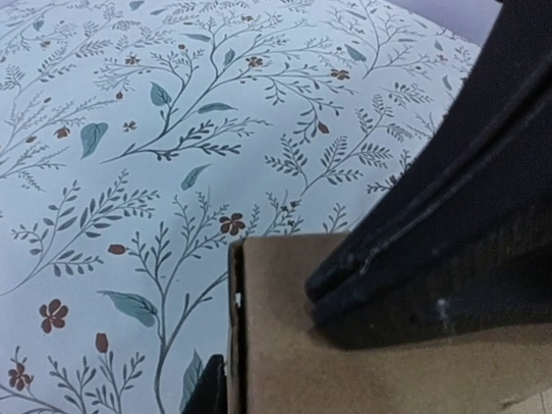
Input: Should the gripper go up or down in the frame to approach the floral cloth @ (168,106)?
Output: Up.
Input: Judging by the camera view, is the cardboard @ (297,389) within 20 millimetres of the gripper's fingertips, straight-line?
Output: No.
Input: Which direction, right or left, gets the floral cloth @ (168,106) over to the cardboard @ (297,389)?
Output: Right.
